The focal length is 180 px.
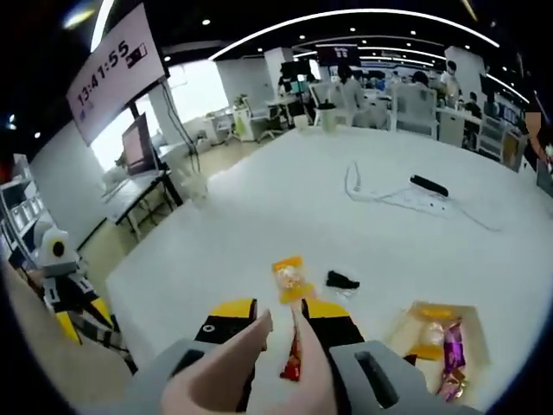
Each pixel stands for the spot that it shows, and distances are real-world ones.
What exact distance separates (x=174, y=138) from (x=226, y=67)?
2.75 meters

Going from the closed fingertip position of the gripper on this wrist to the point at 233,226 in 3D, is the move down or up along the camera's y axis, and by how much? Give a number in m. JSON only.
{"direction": "up", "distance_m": 0.028}

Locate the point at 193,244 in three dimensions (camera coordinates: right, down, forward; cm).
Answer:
(-20.1, 7.0, 39.2)

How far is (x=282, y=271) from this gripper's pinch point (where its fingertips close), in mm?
153

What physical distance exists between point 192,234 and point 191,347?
1.365 feet

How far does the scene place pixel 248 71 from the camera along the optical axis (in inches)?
174.17

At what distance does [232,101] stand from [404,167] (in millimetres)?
5416

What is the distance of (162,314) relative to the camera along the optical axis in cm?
25.5

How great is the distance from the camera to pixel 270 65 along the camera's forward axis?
444.4cm

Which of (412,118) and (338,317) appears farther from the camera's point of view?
(412,118)

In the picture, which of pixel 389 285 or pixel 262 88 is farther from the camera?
pixel 262 88

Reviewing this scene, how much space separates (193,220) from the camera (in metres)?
0.47

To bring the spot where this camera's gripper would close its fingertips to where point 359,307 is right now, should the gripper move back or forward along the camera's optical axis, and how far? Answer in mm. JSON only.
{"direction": "forward", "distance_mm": 87}

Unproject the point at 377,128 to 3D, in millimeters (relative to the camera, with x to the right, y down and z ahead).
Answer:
(1230, -1086, 1891)

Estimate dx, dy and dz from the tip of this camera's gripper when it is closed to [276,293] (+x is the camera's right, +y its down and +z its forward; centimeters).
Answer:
(-1.6, 6.6, 13.6)

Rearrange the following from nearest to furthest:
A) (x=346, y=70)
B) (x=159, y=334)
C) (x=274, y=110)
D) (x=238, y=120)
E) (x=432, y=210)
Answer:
(x=159, y=334)
(x=432, y=210)
(x=346, y=70)
(x=274, y=110)
(x=238, y=120)

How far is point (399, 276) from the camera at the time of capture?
0.755 feet

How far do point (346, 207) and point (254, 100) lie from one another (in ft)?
12.44

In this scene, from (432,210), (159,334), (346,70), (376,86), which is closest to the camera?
(159,334)

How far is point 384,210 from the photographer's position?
13.58 inches

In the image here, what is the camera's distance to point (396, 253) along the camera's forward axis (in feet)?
0.86

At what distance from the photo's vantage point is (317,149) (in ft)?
2.18

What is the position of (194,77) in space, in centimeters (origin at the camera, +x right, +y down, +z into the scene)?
(-227.4, -367.4, 348.8)

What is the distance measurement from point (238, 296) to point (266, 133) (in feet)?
12.44

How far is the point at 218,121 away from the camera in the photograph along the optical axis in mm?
3892

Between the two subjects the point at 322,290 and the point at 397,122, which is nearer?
the point at 322,290

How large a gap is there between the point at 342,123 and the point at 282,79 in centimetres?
264.5
